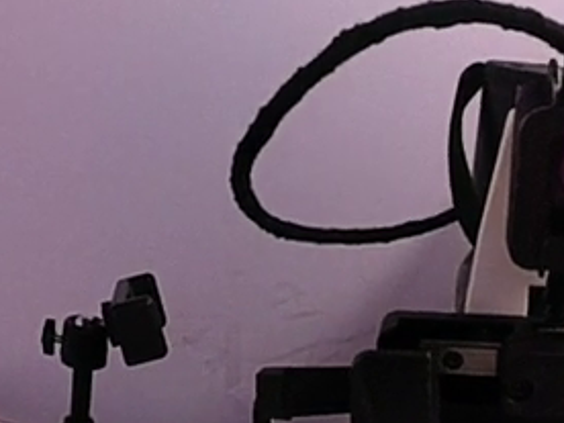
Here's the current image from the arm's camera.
depth of pixel (99,364) = 411mm
viewer distance to pixel (158,209) = 713mm
pixel (562,256) depth from viewpoint = 165mm
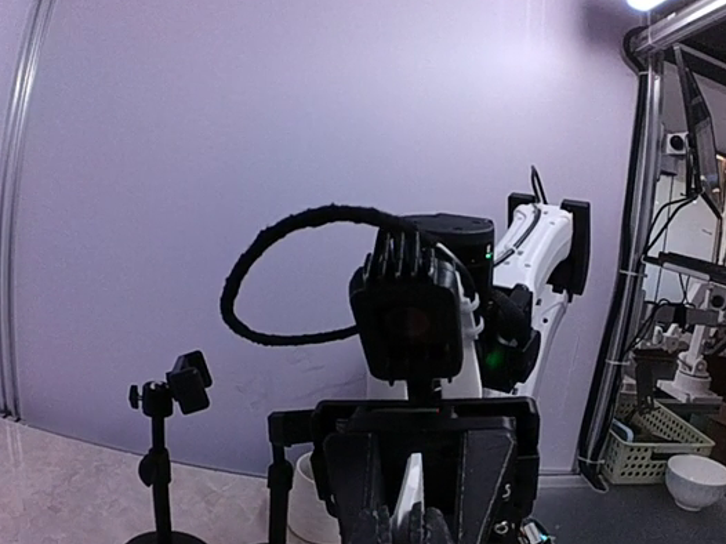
depth of pixel (54,207) = 678mm
viewer distance to pixel (601,21) = 652mm
pixel (44,298) depth from viewpoint = 694mm
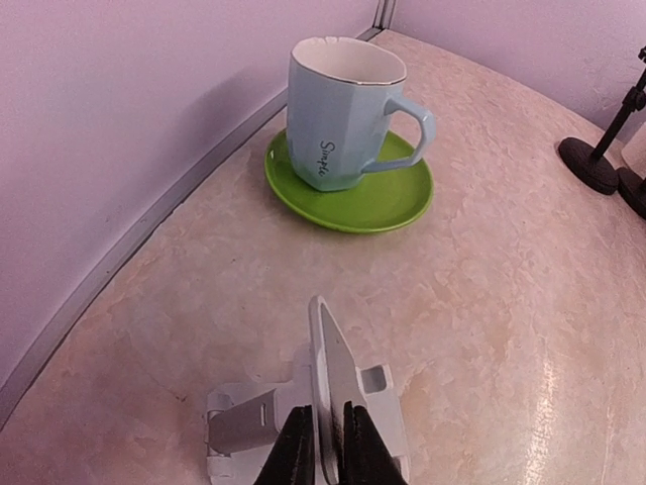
depth of pixel (387,218) = 288mm
viewer distance to pixel (344,238) = 278mm
pixel (468,346) depth from viewpoint = 234mm
